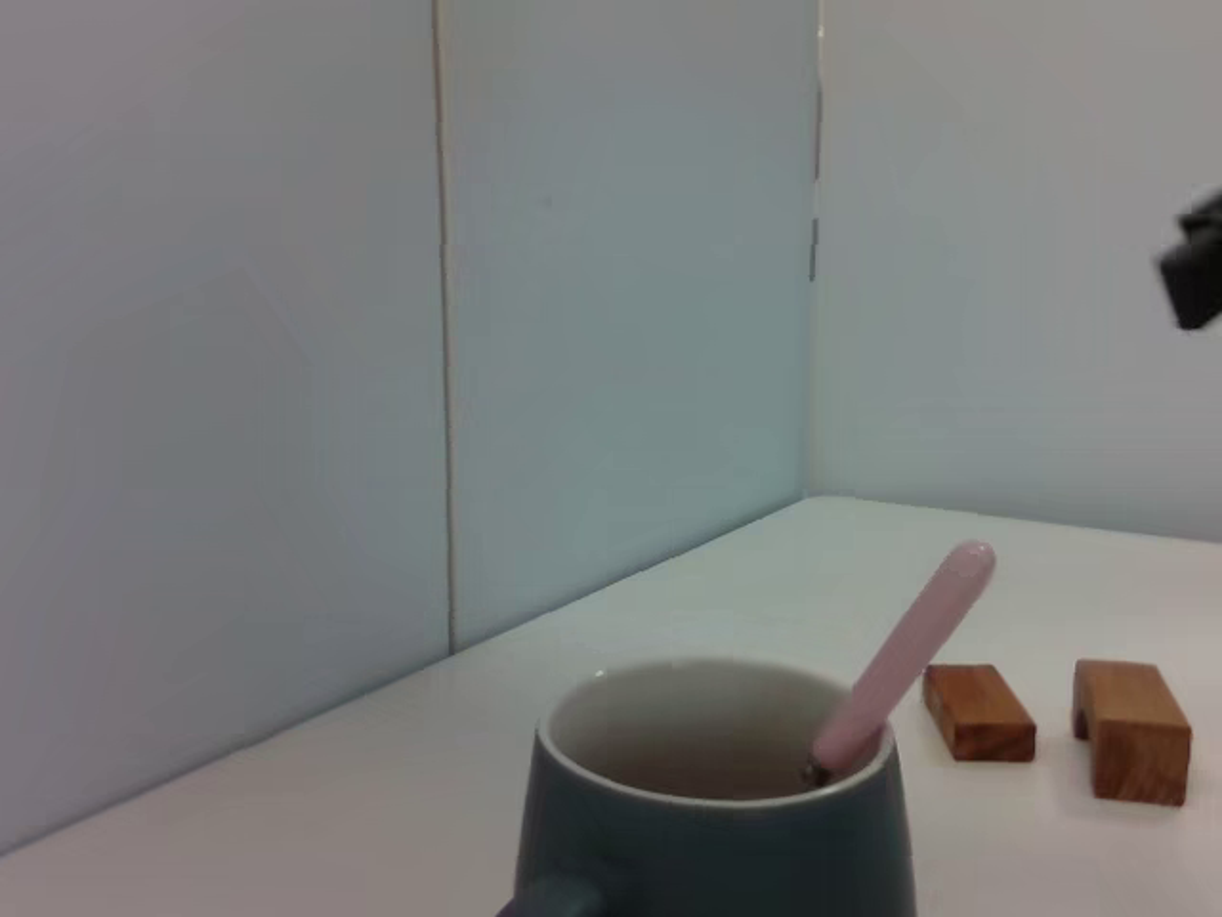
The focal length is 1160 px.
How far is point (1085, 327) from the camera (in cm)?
75.4
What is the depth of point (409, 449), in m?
0.503
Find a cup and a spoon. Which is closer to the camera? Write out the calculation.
Cup: at (715, 818), depth ≈ 22.0 cm
Spoon: at (907, 654), depth ≈ 25.5 cm
Compare the depths: 22.0 < 25.5
Answer: cup
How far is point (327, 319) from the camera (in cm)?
45.6
